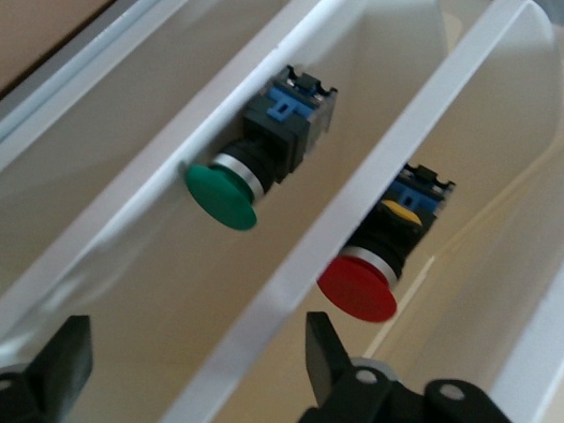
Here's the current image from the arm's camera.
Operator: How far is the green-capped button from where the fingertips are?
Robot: The green-capped button is 5.4cm away.
